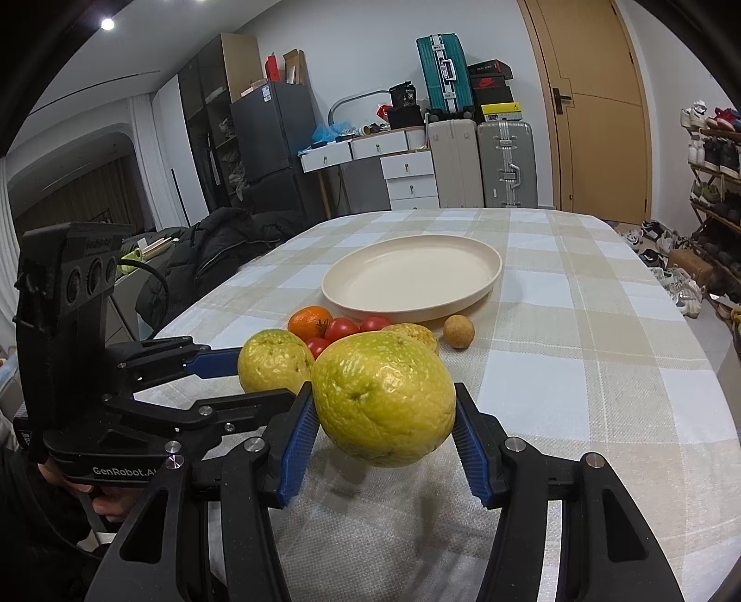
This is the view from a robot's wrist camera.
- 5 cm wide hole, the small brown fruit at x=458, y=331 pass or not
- yes
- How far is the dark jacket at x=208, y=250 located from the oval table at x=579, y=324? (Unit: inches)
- I get 37.8 in.
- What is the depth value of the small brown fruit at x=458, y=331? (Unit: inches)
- I'd estimate 8.5 in.
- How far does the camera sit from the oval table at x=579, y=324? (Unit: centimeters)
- Maybe 21.6 cm.
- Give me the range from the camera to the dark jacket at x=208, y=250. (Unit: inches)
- About 30.4 in from the camera.
